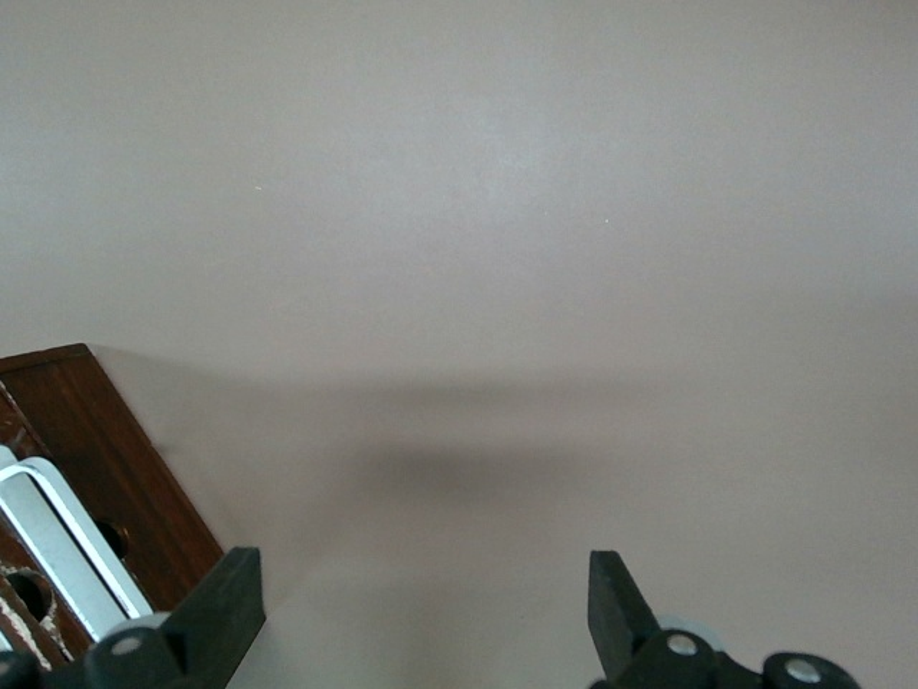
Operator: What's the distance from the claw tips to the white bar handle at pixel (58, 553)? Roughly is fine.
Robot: 0.41 m
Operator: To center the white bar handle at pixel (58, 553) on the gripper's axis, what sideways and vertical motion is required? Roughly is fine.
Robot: 0.30 m left, 0.14 m down
